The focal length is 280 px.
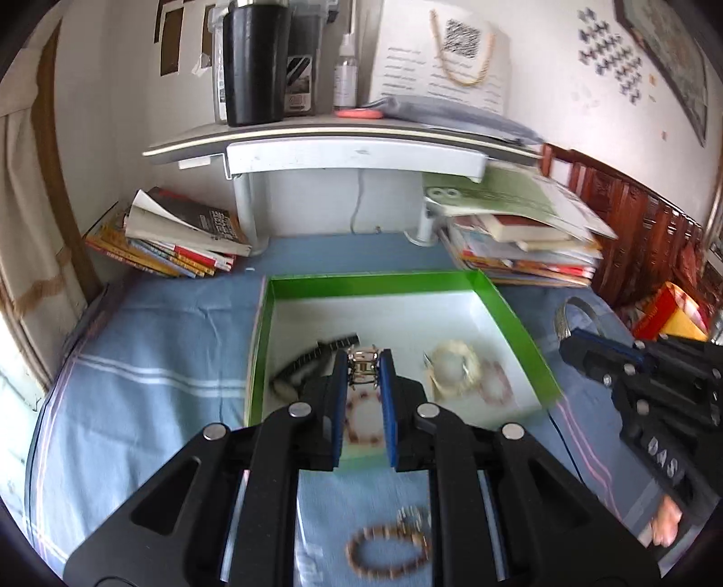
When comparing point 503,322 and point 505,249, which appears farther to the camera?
point 505,249

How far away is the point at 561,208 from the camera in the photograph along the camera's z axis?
331 mm

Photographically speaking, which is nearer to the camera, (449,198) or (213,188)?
(449,198)

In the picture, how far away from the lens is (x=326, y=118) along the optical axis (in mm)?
259

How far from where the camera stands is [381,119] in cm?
26.6

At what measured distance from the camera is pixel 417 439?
0.234 feet

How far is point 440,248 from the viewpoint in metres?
0.537

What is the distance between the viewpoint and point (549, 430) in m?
0.231

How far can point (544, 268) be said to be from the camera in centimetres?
42.8

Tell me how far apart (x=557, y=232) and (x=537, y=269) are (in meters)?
0.096

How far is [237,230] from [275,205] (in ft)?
0.327

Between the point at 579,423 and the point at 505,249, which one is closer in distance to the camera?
the point at 579,423

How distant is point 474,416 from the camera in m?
0.253

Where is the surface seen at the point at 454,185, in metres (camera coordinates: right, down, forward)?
(0.129, -0.139, 0.350)

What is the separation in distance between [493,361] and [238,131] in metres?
0.375

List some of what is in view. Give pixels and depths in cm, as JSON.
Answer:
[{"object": "small metal ornament", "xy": [361, 356], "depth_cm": 12.3}]

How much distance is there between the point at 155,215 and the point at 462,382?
1.494 feet

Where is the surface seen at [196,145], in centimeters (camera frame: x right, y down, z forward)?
(-15.0, -12.9, 19.8)
